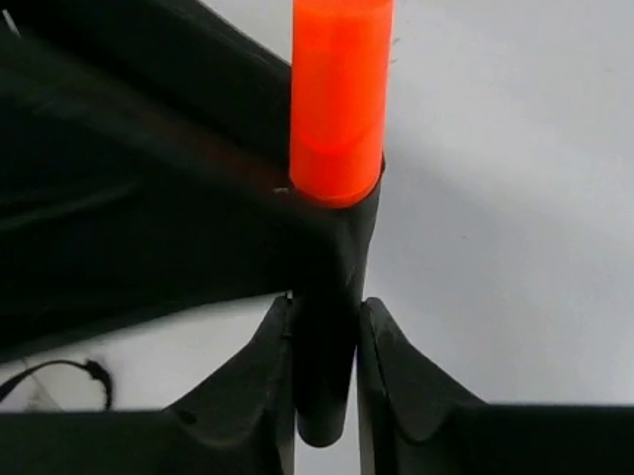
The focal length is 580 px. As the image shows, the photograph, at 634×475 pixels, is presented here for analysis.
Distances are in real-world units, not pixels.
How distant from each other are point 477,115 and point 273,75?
0.335 meters

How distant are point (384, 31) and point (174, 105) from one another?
62 millimetres

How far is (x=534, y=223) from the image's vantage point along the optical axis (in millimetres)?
393

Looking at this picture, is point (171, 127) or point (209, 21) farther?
point (209, 21)

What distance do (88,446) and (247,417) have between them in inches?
1.68

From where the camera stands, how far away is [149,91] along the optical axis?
12.8 cm

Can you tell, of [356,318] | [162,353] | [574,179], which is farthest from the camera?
[162,353]

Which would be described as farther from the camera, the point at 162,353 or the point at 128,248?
the point at 162,353

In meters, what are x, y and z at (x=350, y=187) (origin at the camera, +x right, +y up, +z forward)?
(0.006, 0.008, 0.095)

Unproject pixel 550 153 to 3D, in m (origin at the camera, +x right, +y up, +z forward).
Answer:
(0.163, 0.059, 0.393)

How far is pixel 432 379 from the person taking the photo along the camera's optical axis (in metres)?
0.090

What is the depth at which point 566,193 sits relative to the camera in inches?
15.15

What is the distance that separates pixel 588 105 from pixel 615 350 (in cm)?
16.5

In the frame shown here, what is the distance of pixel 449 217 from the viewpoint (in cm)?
42.5

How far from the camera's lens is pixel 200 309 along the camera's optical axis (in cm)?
9.8

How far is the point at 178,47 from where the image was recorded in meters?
0.122

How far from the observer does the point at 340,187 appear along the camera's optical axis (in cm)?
9.4

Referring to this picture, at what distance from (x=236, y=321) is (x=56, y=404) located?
25.0 centimetres

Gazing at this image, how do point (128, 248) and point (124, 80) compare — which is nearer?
point (128, 248)

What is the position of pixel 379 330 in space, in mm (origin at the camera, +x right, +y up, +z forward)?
(13, -19, 115)

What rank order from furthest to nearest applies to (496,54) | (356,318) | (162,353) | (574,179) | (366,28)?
(162,353) → (496,54) → (574,179) → (356,318) → (366,28)

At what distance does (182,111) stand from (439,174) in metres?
0.330

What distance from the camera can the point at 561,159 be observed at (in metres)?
0.389
